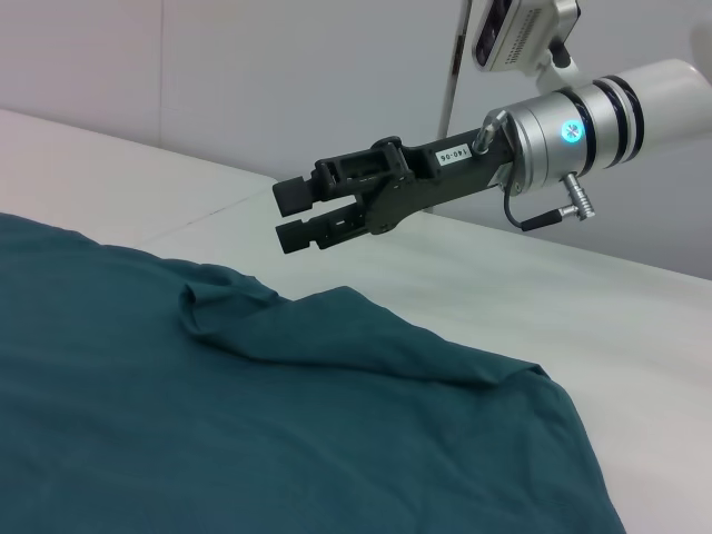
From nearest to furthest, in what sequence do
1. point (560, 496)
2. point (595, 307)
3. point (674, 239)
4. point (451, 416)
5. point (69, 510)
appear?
point (69, 510), point (560, 496), point (451, 416), point (595, 307), point (674, 239)

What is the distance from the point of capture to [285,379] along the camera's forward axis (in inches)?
16.90

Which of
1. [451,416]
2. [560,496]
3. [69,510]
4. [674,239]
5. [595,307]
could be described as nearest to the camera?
[69,510]

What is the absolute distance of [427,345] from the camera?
46.2 cm

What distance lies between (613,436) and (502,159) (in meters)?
0.188

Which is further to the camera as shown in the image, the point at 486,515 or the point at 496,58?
the point at 496,58

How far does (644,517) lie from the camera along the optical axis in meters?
0.357

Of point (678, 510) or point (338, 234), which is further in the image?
point (338, 234)

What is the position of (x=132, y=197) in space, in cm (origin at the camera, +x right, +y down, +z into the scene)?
(-23.0, -7.9, 72.7)

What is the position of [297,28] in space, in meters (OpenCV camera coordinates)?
(-0.059, -0.284, 0.796)

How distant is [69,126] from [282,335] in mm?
668

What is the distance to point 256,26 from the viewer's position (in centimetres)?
81.6

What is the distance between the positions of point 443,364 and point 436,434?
0.063m

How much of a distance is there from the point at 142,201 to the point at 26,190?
0.114 meters

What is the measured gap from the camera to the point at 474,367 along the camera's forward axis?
0.448 m

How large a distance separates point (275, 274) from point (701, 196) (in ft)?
1.488

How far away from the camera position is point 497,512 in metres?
0.343

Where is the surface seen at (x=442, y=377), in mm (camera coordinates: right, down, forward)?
(62, 70, 447)

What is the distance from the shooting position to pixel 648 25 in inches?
25.87

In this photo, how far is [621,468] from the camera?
1.293ft

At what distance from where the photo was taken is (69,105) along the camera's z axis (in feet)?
3.175

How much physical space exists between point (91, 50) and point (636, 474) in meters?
0.847

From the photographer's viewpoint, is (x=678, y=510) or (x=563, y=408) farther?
(x=563, y=408)
